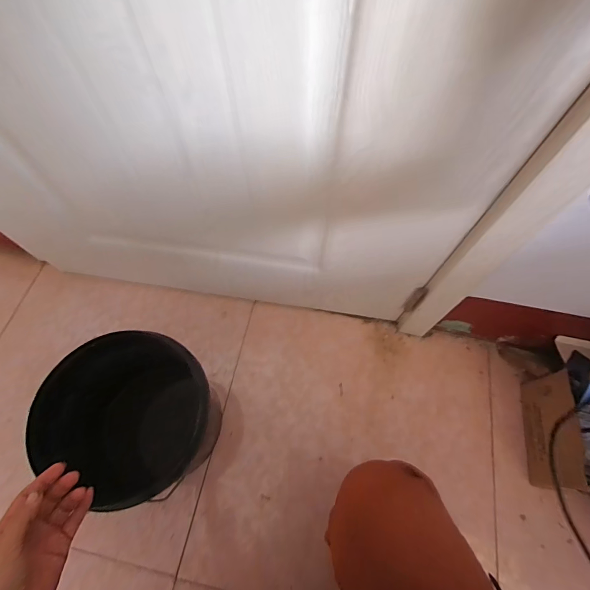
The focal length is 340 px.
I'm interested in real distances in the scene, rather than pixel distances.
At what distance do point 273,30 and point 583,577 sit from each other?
999 millimetres

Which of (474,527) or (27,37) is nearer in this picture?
(27,37)

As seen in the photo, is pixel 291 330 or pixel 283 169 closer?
pixel 283 169

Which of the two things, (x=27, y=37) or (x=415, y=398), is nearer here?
(x=27, y=37)

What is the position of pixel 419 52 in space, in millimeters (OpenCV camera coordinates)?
(109, -212, 293)

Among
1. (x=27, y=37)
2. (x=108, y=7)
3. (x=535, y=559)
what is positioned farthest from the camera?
(x=535, y=559)

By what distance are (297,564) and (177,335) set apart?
55.5 cm

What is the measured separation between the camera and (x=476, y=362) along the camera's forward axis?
80.4cm

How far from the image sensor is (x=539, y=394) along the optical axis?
71.0cm

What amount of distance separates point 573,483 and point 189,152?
809mm

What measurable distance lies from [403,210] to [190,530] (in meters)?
0.71

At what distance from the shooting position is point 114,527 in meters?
0.65

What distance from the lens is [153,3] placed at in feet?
0.95

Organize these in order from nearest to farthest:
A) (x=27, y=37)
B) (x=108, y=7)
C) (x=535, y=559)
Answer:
(x=108, y=7), (x=27, y=37), (x=535, y=559)

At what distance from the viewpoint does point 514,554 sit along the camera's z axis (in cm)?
64.7

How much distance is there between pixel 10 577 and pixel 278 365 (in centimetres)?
54.6

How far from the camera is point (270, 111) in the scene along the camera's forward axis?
1.238 feet

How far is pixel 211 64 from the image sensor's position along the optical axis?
1.098ft

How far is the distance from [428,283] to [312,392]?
0.36 metres

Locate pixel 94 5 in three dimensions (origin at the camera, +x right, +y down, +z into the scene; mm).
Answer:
(-182, -262, 303)

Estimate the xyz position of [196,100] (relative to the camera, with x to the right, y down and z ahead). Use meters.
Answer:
(-0.110, -0.218, 0.374)

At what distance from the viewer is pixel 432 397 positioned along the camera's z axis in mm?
779

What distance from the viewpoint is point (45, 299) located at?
89.8cm
